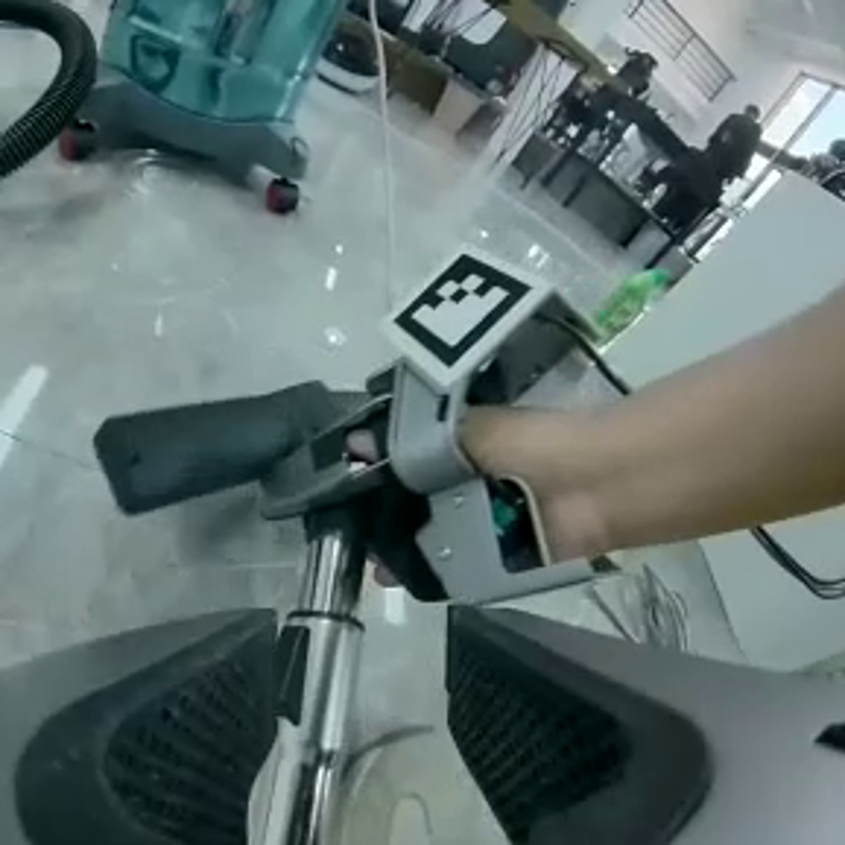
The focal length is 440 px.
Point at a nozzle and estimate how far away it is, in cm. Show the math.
Location: (206, 442)
Edges: (226, 403), (246, 482)
Span in pixels = sqrt((246 - 226)^2 + (482 - 403)^2) = 81 px
Physical span ≈ 4.4 cm
Depth = focal length * physical span / span in pixels = 440 * 4.4 / 81 = 23.9 cm
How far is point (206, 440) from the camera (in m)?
0.22
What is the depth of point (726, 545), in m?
0.61
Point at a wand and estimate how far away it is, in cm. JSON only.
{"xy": [305, 741], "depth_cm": 19.0}
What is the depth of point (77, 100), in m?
0.33
